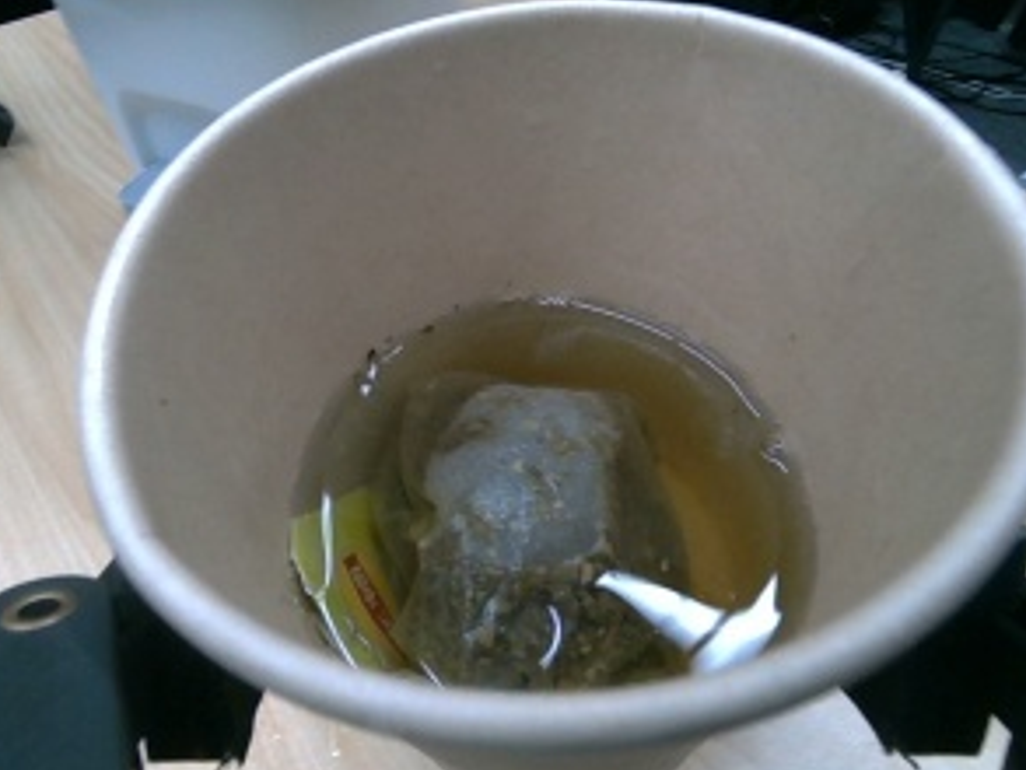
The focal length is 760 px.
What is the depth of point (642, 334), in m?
0.13
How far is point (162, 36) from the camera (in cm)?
31.8
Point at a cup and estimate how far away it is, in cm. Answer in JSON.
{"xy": [653, 159], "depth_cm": 10.3}
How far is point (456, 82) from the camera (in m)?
0.10
